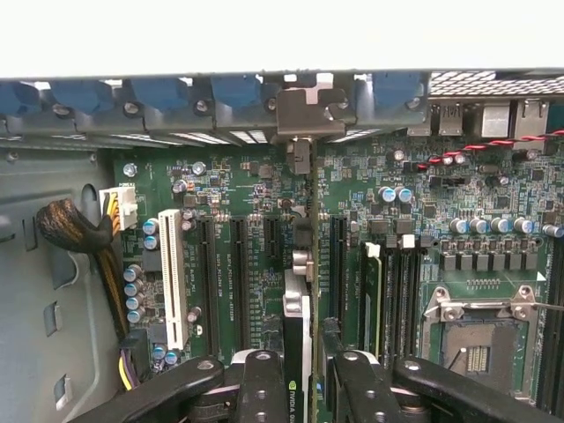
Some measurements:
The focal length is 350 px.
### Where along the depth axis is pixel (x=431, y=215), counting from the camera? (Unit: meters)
approximately 0.219m

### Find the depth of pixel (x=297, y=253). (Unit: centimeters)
approximately 16.2cm

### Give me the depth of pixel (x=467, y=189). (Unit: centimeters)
approximately 21.7cm

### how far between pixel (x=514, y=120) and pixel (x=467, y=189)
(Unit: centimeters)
approximately 4.9cm

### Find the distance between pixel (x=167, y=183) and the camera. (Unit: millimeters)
approximately 215mm

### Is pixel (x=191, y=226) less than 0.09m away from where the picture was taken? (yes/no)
no

